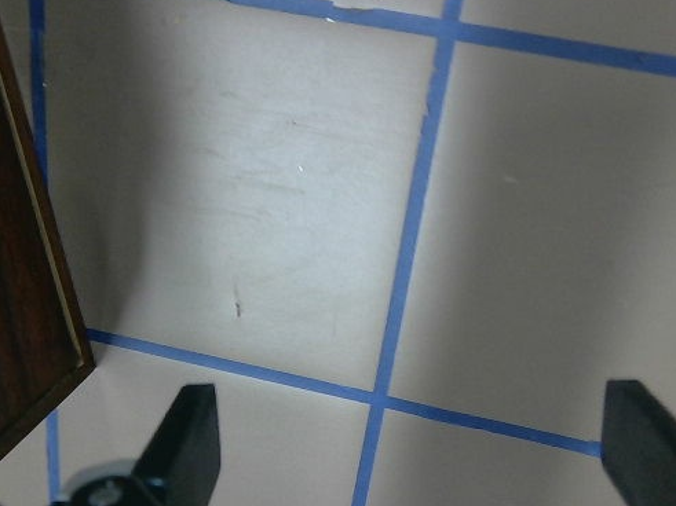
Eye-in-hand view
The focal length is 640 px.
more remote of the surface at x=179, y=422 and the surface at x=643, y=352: the surface at x=643, y=352
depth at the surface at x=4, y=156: 38.3 cm
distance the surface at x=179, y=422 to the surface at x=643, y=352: 33.3 cm
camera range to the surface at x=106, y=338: 45.3 cm
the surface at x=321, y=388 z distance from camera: 43.5 cm
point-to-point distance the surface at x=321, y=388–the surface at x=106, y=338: 15.3 cm
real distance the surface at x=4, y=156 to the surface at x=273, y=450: 25.9 cm
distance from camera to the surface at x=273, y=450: 46.2 cm
